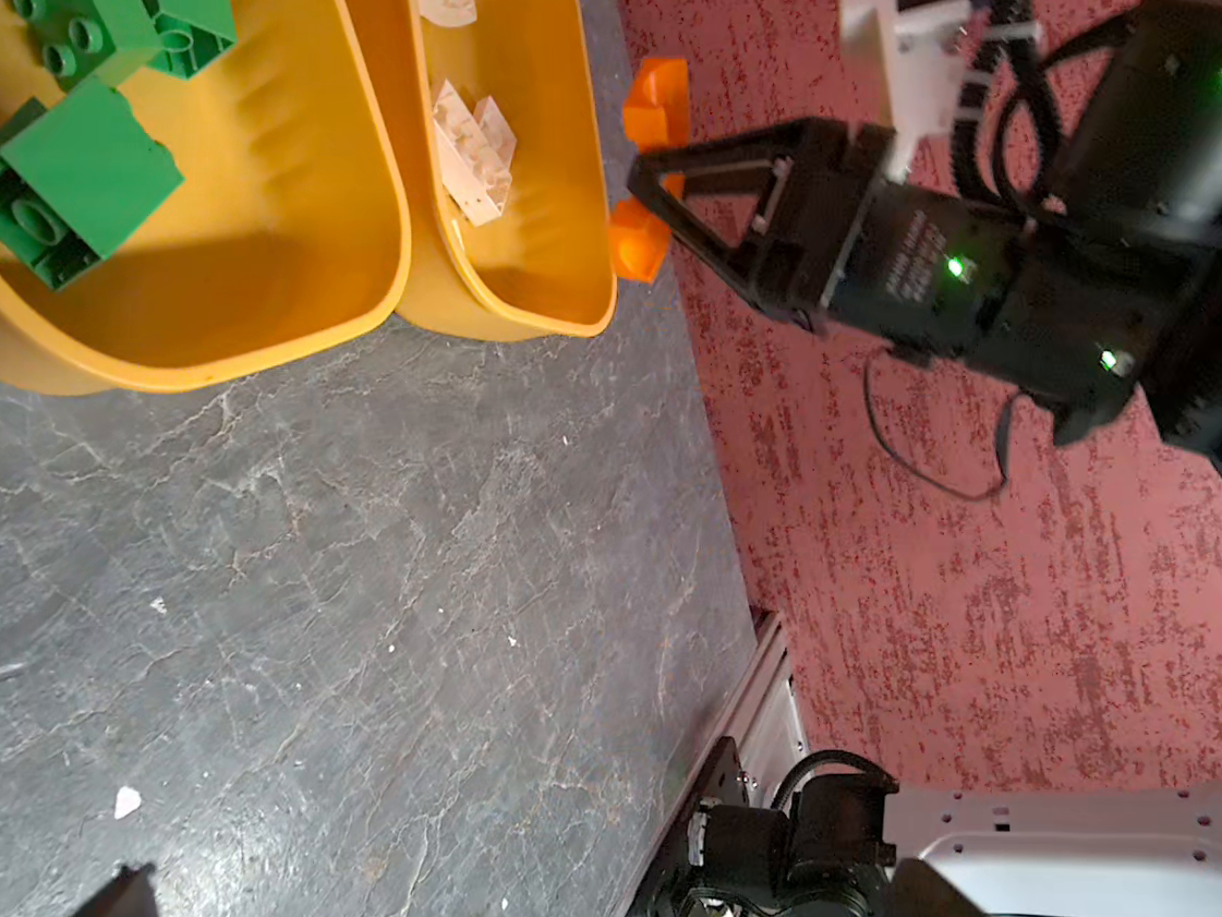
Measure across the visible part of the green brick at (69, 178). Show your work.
Real span ≈ 4.9 cm
Edges: (4, 243), (133, 116)
Apparent span = √((133 − 4)² + (243 − 116)²) = 181 px
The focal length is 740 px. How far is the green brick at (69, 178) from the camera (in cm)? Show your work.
Distance = focal length × real span ÷ apparent span = 740 × 4.9 ÷ 181 = 20.0 cm
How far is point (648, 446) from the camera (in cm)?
60.2
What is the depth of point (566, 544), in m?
0.48
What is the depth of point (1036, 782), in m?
0.73
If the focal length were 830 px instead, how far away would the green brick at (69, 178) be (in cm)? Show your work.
Distance = focal length × real span ÷ apparent span = 830 × 4.9 ÷ 181 = 22.5 cm
